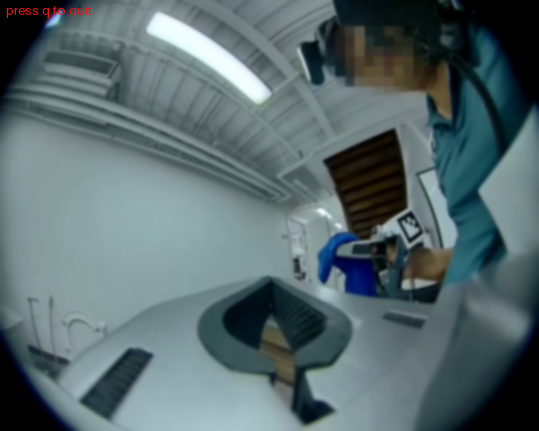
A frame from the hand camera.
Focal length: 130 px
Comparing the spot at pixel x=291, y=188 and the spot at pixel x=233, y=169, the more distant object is the spot at pixel x=291, y=188.
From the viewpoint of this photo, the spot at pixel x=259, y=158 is 1.94 metres away.
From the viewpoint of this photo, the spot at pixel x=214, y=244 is 1.55 metres away.
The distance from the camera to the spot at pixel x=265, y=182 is 1.99 metres.
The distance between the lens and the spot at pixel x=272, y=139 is 1.61 metres.
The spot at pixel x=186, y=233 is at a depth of 1.31 metres.
